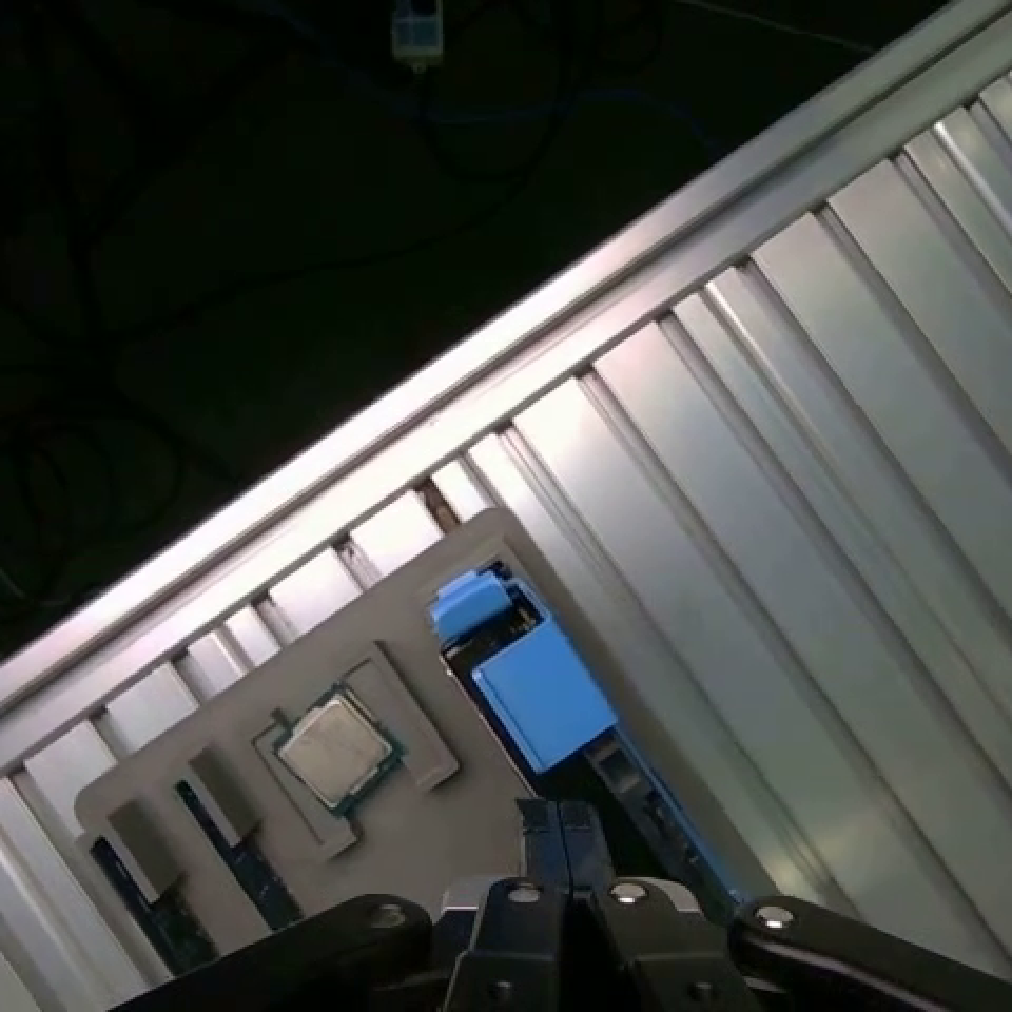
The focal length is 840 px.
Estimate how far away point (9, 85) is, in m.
1.15
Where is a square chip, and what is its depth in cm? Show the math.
Position in the image: (334, 749)
Opposite edges: (304, 716), (372, 784)
Apparent size = √((372 - 304)² + (784 - 716)²) = 96 px
Physical size ≈ 3.6 cm
Distance = focal length × physical size / apparent size = 840 × 3.6 / 96 = 31.5 cm
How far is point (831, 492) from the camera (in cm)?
33.7
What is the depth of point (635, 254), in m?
0.34
